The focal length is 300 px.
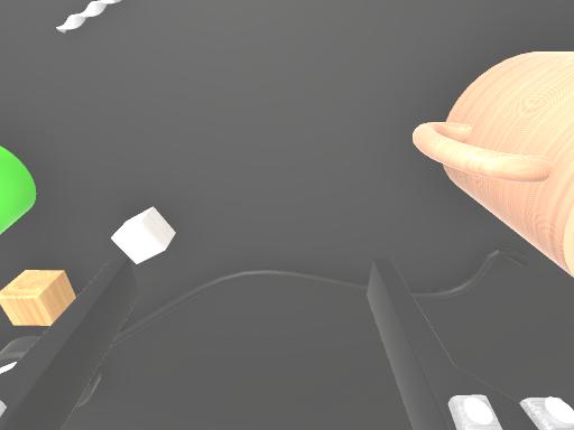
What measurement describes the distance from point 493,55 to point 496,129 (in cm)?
5.6

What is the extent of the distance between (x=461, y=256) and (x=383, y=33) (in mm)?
170

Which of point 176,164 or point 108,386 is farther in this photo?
point 108,386

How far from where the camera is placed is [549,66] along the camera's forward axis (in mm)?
132

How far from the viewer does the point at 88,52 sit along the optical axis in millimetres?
161

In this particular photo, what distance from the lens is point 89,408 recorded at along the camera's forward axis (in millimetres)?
330

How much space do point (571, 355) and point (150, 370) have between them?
1.354 feet

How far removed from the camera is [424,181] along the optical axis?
19.8 cm

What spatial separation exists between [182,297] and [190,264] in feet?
0.103

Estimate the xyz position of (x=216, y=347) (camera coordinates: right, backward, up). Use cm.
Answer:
(-6.7, -28.0, -12.6)

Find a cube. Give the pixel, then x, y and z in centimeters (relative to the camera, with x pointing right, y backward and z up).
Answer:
(37, 297), at (-17.6, -20.9, -5.8)

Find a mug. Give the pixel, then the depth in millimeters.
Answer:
(521, 123), 125 millimeters

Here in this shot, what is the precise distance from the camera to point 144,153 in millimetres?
189

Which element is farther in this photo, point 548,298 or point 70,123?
point 548,298

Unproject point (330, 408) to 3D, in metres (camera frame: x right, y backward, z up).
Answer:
(0.048, -0.330, -0.216)

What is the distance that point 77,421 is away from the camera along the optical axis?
34.4 cm

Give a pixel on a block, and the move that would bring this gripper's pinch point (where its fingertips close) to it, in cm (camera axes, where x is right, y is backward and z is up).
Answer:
(144, 235), offset (-8.0, -8.8, 0.8)

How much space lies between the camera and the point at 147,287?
243 mm

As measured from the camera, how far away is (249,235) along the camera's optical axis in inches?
8.62

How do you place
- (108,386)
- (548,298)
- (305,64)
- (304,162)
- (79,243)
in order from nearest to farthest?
(305,64), (304,162), (79,243), (548,298), (108,386)
